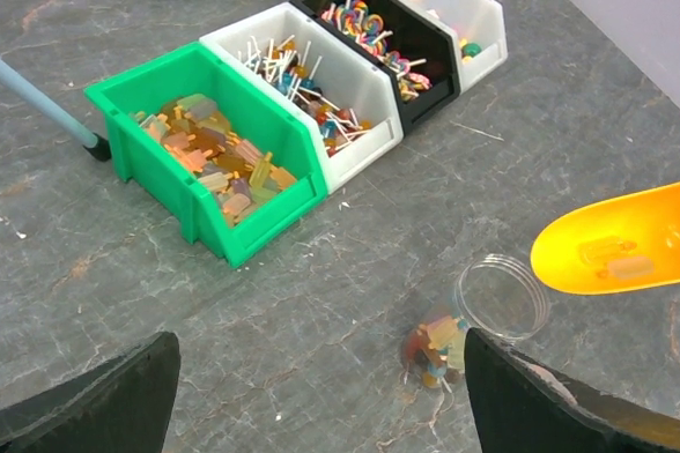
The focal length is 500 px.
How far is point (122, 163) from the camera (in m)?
0.431
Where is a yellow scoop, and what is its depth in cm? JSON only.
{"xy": [666, 236], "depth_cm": 31.0}
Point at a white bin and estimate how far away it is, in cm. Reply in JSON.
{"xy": [356, 87], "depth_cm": 51.0}
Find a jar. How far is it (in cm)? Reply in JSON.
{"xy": [493, 301], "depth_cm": 35.6}
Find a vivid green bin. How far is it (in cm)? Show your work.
Pixel: (183, 74)
Edge pixels: (126, 71), (289, 223)
Apparent size = √((289 − 126)² + (223 − 71)²) = 223 px
Actual size ≈ 18.5 cm
Distance from the camera = focal length × actual size / apparent size = 500 × 18.5 / 223 = 41.5 cm
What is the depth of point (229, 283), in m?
0.425
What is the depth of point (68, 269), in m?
0.400
